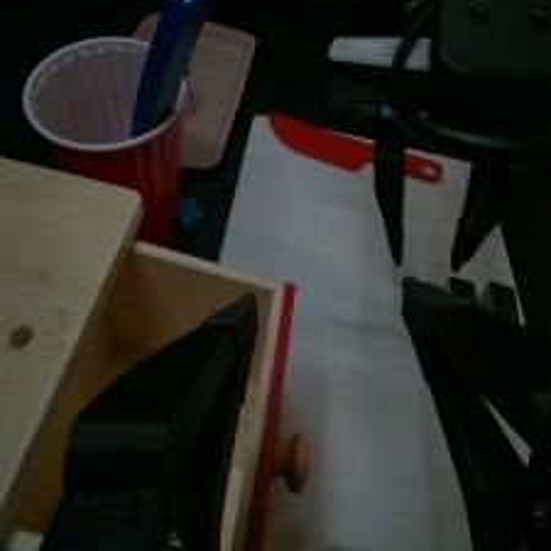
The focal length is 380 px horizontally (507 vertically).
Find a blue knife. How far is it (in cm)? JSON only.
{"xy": [175, 50], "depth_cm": 19.8}
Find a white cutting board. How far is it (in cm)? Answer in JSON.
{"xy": [341, 344], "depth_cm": 28.9}
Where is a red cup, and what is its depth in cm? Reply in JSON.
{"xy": [101, 123], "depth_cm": 28.8}
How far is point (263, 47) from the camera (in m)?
0.501
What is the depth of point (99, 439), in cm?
7.0
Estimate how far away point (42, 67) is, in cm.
24.2
